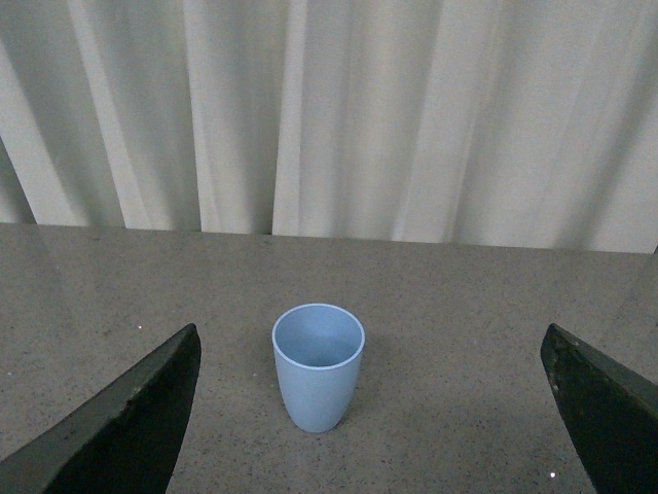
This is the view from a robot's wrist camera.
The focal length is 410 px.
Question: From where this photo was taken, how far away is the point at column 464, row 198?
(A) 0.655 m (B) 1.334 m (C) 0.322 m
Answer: A

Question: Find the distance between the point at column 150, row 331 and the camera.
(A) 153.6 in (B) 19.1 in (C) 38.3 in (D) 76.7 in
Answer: B

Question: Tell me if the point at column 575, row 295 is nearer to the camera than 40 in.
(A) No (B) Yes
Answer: B

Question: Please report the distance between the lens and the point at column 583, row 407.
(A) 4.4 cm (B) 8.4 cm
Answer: B

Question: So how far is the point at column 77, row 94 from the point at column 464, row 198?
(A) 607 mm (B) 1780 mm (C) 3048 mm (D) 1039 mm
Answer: A

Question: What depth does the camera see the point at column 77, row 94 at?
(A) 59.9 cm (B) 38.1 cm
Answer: A

